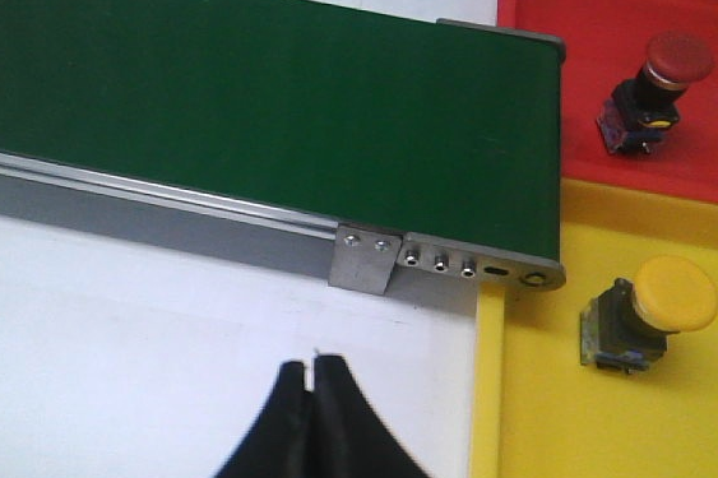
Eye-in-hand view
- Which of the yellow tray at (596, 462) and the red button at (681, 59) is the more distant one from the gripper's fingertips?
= red button
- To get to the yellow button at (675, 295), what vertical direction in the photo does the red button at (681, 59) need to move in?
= down
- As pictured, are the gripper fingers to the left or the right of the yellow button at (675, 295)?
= left
